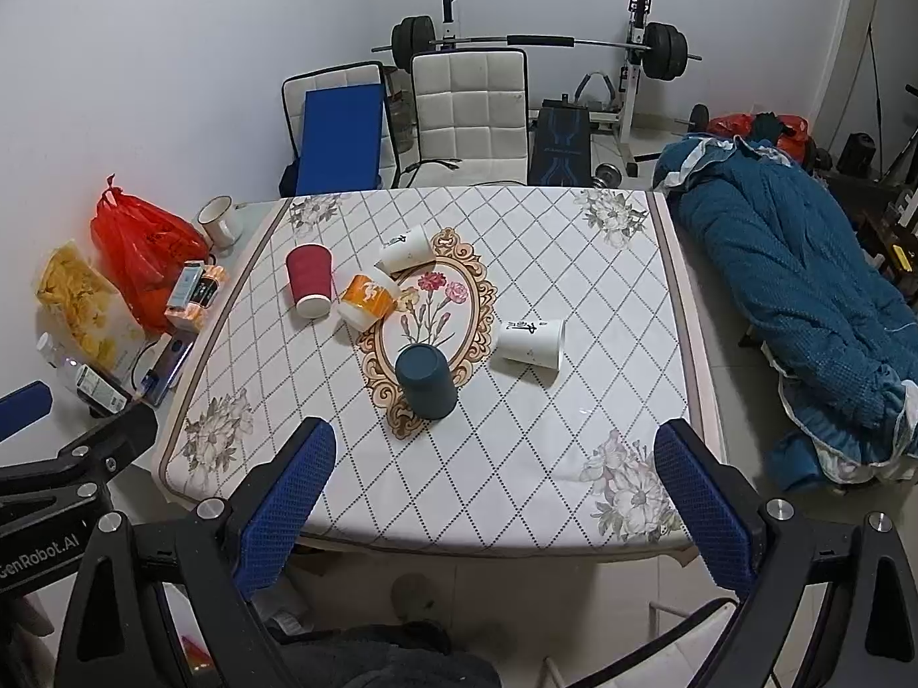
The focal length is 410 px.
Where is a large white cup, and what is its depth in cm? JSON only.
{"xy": [409, 250], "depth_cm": 68.2}
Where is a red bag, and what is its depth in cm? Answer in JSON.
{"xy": [143, 244], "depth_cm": 60.2}
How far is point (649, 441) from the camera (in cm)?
51.6
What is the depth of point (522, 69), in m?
1.203
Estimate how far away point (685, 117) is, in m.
2.305
